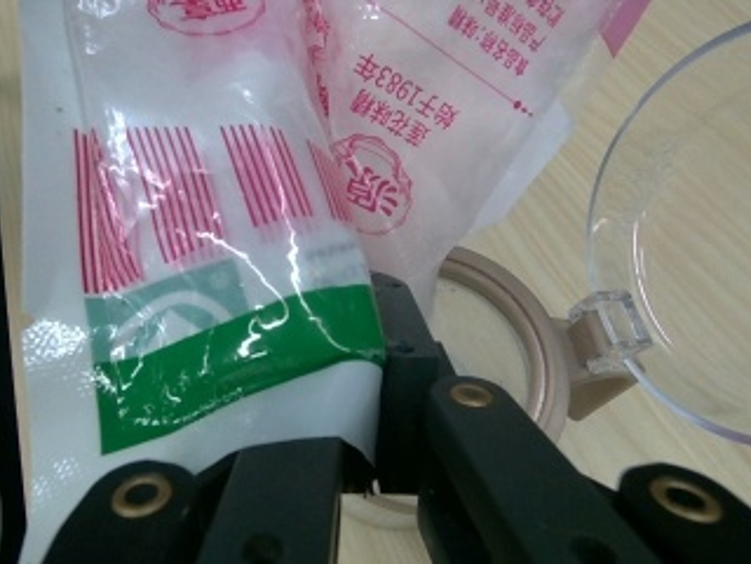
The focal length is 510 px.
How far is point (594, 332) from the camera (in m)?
0.139
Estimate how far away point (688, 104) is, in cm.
11.4
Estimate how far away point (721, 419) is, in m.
0.108
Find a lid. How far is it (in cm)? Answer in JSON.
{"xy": [700, 196], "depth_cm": 27.7}
